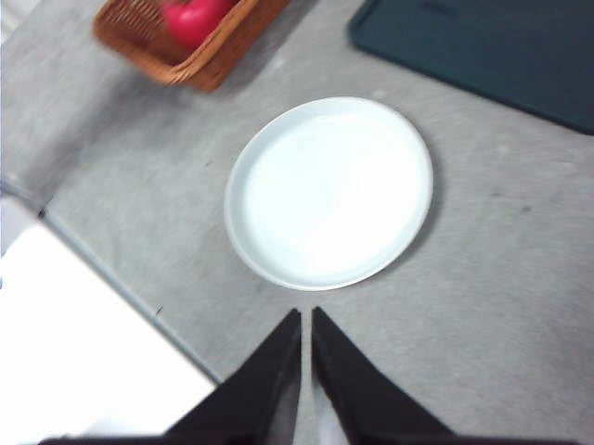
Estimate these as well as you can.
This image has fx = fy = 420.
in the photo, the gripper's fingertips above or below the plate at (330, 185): below
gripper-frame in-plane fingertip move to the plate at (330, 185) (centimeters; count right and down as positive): [2, 4]
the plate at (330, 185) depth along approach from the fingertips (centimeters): 26
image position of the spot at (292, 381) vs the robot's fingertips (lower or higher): lower
